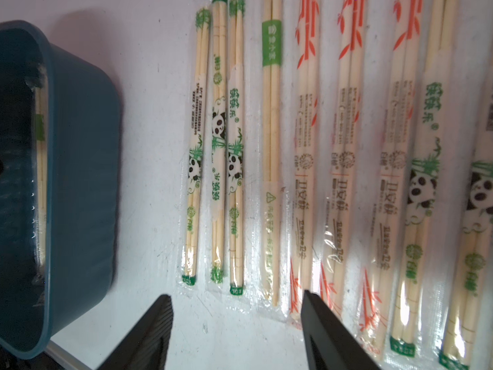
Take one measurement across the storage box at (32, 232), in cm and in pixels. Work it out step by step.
Actual size ≈ 22.8 cm
Endpoints: (29, 357), (37, 27)
Size in pixels = √((37 − 29)² + (357 − 27)²) = 330 px
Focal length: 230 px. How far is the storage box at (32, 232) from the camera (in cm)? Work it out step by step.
Depth = focal length × actual size ÷ size in pixels = 230 × 22.8 ÷ 330 = 15.9 cm
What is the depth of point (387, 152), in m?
0.128
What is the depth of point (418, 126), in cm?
12.3
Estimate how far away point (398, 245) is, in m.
0.131
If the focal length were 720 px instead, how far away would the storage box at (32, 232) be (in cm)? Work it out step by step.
Depth = focal length × actual size ÷ size in pixels = 720 × 22.8 ÷ 330 = 49.7 cm
